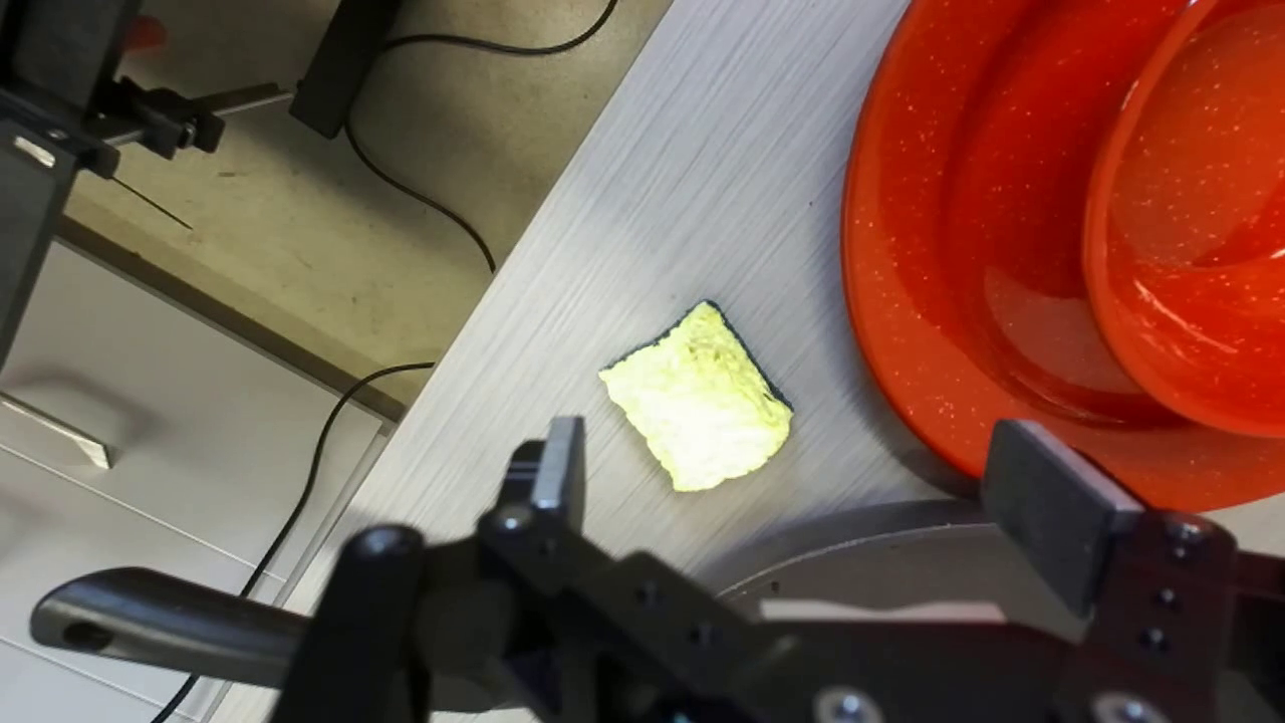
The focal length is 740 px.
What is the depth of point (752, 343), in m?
0.29
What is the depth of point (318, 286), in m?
1.27
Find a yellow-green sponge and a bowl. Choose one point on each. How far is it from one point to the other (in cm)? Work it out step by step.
Yellow-green sponge: pixel (702, 402), depth ≈ 28.0 cm
Bowl: pixel (1205, 201), depth ≈ 25.8 cm
Offset across the image ≈ 18.9 cm
Depth offset = 28.0 − 25.8 = 2.2 cm
Distance = √(offset across the image² + depth offset²) = √(18.9² + 2.2²) = 19.0 cm
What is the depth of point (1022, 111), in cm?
24.1
